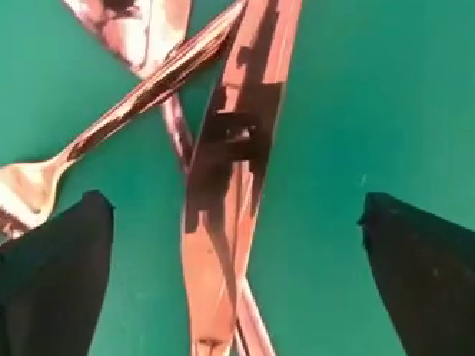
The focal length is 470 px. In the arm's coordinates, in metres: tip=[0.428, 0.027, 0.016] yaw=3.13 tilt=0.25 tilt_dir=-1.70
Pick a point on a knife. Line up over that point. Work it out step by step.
Knife: pixel (226, 178)
Where the gripper would land: (238, 210)
Offset right in the image ≈ -0.003 m
Offset up in the image ≈ 0.009 m
Image right, in the arm's axes = (cos(yaw), sin(yaw)) = (cos(3.13), sin(3.13)) = (-1.000, 0.012)
Image up, in the arm's axes = (-sin(yaw), cos(yaw)) = (-0.012, -1.000)
Move = offset right · image right + offset up · image up = -0.003 · (-1.000, 0.012) + 0.009 · (-0.012, -1.000) = (0.003, -0.009) m
Goal = tip + move = (0.428, 0.027) + (0.003, -0.009) = (0.431, 0.018) m
Distance to move = √(0.003² + (-0.009)²) = 0.009 m
Lined up already (within 0.02 m)? 0.009 < 0.02, so yes
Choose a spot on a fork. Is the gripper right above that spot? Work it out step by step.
Fork: pixel (10, 199)
Where the gripper would land: (238, 210)
Offset right in the image ≈ -0.060 m
Offset up in the image ≈ 0.001 m
Image right, in the arm's axes = (cos(yaw), sin(yaw)) = (cos(3.13), sin(3.13)) = (-1.000, 0.012)
Image up, in the arm's axes = (-sin(yaw), cos(yaw)) = (-0.012, -1.000)
Move = offset right · image right + offset up · image up = -0.060 · (-1.000, 0.012) + 0.001 · (-0.012, -1.000) = (0.060, -0.002) m
Goal = tip + move = (0.428, 0.027) + (0.060, -0.002) = (0.488, 0.025) m
Distance to move = √(0.060² + (-0.002)²) = 0.060 m
Lined up (within 0.02 m)? 0.060 ≥ 0.02, so no
